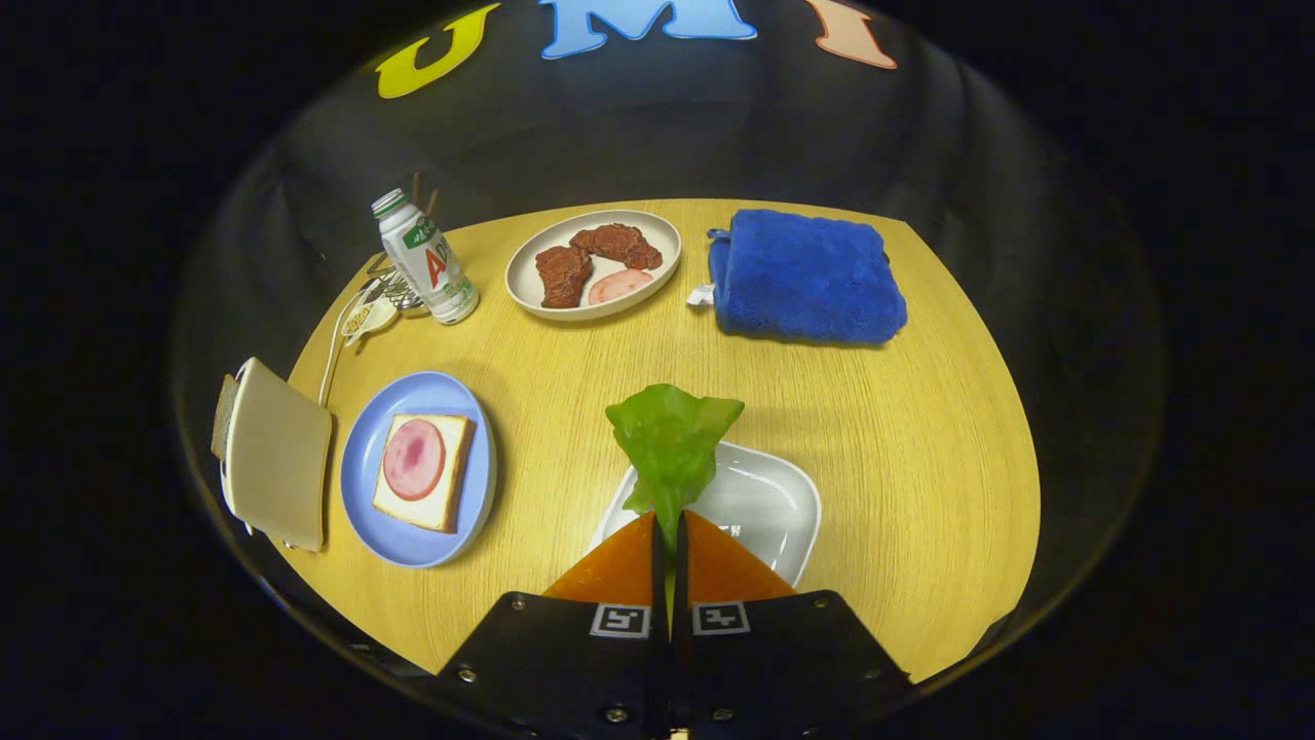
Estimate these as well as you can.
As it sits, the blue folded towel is 7.2 centimetres tall.
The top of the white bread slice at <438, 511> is 3.1 centimetres above the work surface.
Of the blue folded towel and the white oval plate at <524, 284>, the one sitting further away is the white oval plate.
